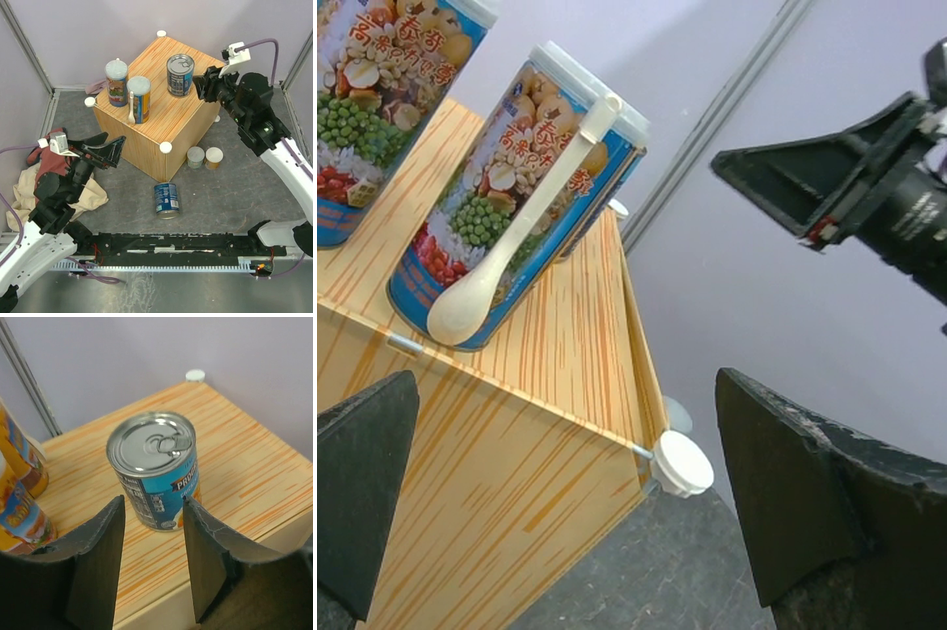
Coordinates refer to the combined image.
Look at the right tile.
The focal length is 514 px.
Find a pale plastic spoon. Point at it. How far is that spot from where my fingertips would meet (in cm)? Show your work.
Where the fingertips would meet: pixel (564, 379), depth: about 14.9 cm
Pale plastic spoon: pixel (525, 223), depth: about 22.7 cm
Forward = object depth - fingertip depth = 22.7 - 14.9 = 7.8 cm
Right of the fingertips: about -1.9 cm
Down from the fingertips: about -5.9 cm
Distance = sqrt(forward^2 + right^2 + down^2) = sqrt(7.8^2 + (-1.9)^2 + (-5.9)^2) = 10.0 cm
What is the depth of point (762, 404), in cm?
10.9
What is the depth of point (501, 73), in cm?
65.6
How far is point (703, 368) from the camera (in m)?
0.95
